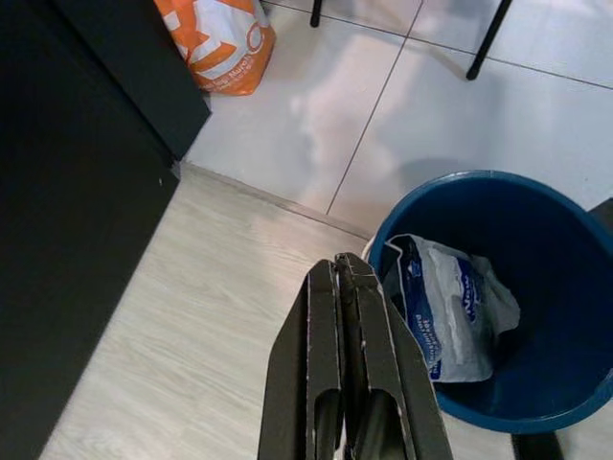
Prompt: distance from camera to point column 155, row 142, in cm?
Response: About 76.6cm.

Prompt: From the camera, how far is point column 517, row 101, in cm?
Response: I'd estimate 85.8cm.

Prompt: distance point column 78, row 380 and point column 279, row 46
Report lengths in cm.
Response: The distance is about 85.7cm.

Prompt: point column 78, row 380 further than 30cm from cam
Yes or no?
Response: Yes

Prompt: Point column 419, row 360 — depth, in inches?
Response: 2.9in.

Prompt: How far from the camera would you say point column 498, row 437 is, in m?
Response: Around 0.656m.

